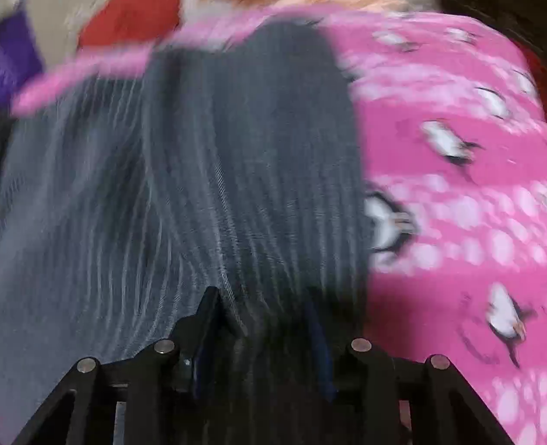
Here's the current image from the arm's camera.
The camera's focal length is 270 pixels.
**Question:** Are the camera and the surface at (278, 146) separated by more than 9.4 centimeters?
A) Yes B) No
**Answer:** A

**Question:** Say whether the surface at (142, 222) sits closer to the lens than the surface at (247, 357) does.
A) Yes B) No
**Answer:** B

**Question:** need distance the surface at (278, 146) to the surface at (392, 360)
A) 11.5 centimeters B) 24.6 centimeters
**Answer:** A

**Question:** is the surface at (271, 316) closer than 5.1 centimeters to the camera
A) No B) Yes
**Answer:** A

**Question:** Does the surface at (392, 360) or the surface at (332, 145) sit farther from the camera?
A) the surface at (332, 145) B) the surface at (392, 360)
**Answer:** A

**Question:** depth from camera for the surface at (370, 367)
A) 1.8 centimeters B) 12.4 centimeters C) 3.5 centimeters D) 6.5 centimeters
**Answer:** D

